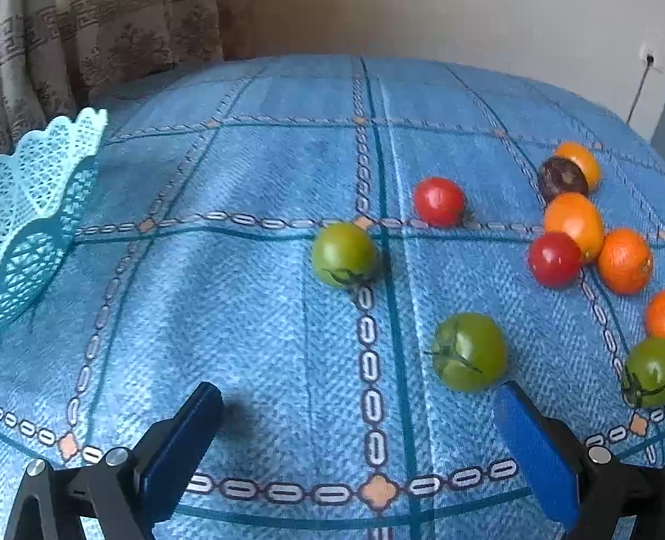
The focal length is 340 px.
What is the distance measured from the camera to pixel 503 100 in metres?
0.320

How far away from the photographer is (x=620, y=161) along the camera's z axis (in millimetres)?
243

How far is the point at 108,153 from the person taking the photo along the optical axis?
0.790 ft

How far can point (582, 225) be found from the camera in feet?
0.463

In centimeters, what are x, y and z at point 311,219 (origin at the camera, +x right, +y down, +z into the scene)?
(-1.2, -2.7, 17.9)

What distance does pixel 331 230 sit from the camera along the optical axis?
14.0 centimetres

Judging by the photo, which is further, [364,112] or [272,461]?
[364,112]

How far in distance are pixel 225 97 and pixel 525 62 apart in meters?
1.119

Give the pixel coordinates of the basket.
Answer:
(6, 240)

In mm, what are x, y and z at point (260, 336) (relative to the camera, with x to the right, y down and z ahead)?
(-29, 27, 133)

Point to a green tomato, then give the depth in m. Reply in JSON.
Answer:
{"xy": [469, 352], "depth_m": 0.103}

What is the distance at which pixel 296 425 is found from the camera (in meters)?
0.109

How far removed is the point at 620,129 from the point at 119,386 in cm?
58.2

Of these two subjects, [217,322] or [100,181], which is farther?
[100,181]

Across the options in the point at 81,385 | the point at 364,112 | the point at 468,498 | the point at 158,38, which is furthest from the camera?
the point at 158,38

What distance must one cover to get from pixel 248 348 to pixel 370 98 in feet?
0.868

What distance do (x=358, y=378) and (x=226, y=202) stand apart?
12.6 cm

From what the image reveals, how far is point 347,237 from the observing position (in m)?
0.137

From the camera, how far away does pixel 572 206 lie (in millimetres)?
147
